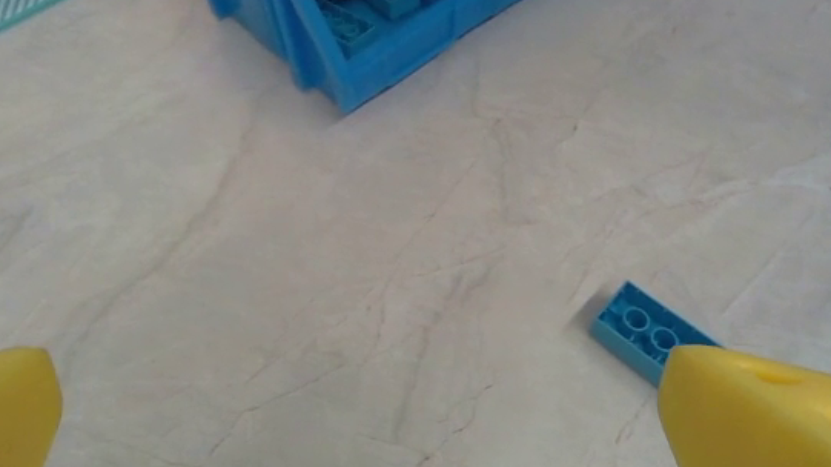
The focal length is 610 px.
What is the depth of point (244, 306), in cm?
37.3
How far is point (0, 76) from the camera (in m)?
0.55
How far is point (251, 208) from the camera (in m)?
0.42
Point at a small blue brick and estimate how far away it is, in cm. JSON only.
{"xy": [636, 326], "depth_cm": 32.6}
